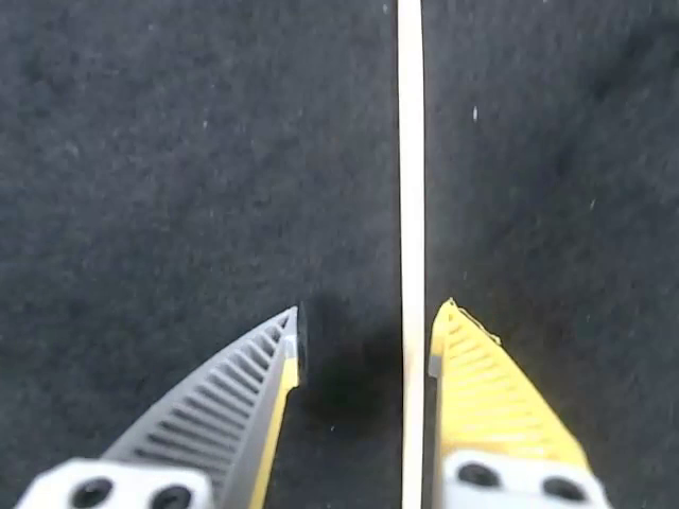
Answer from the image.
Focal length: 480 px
Query: hey which is further back, the spot at (646, 472) or the spot at (124, 488)
A: the spot at (646, 472)
B: the spot at (124, 488)
Result: A
Query: the spot at (77, 65) vs the spot at (84, 484), which is further away
A: the spot at (77, 65)
B: the spot at (84, 484)
Result: A
Query: Work out how far the spot at (211, 223) is from the camera's viewpoint.
A: 541mm
B: 1117mm
C: 127mm
D: 262mm
Result: C
Query: How far does the spot at (546, 267) lie from the point of view of this shot?
A: 275mm
B: 140mm
Result: B
Query: Can you tell how far the spot at (566, 217) is from the camera?
A: 136mm
B: 84mm
Result: A
